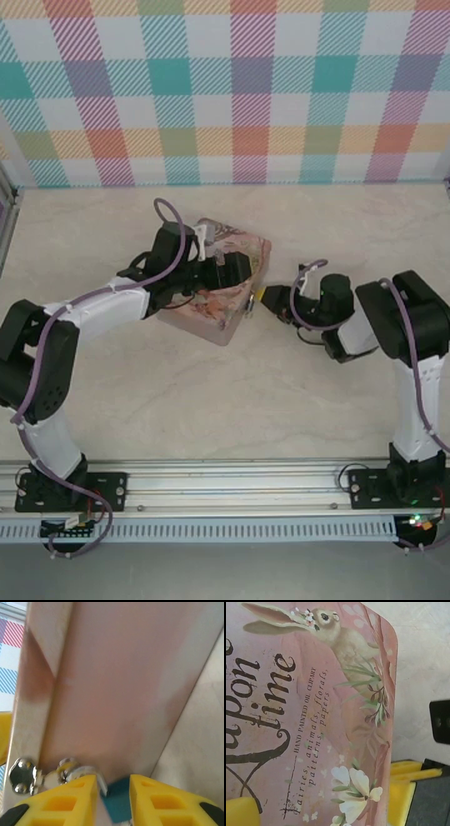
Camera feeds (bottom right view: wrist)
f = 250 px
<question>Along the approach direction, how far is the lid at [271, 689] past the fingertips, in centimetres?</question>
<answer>4 cm</answer>
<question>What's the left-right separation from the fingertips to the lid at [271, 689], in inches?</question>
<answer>2 in to the left</answer>
